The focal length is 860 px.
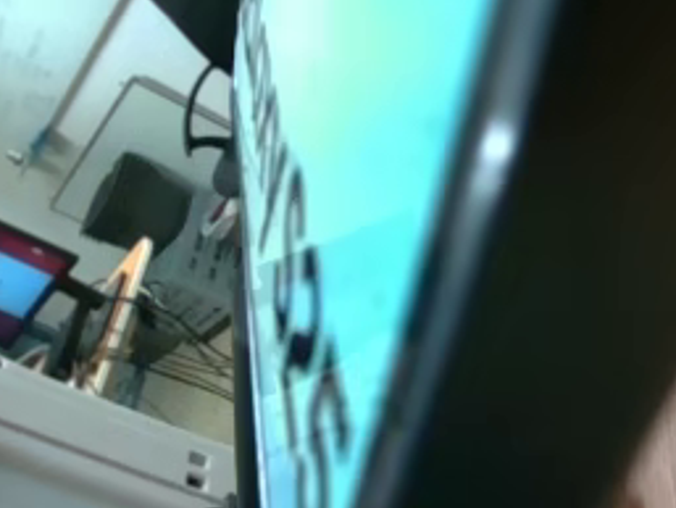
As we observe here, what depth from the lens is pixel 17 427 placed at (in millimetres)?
301

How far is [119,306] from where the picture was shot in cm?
167.9

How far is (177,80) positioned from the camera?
3.02m

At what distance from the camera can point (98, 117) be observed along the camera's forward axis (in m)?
3.12

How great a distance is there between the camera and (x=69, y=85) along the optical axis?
9.979 ft

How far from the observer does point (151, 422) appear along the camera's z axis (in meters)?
0.34

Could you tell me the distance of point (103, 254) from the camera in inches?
133.56

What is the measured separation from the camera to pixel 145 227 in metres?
3.24
